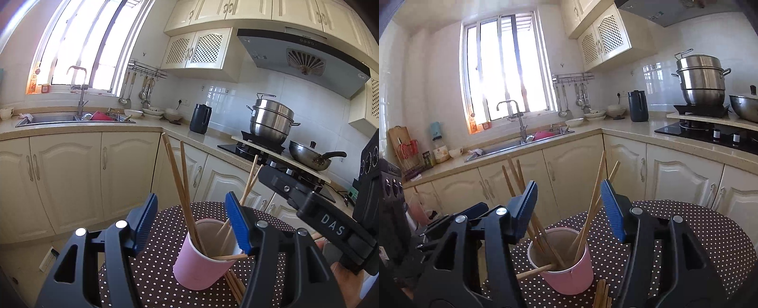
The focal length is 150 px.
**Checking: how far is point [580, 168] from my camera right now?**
1.0 m.

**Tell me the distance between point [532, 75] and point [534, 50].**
0.3 m.

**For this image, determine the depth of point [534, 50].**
1.3 m.

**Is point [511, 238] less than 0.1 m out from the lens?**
Yes.

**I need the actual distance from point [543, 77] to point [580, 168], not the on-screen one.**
1.0 m.

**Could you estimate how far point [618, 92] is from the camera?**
1.5 m.

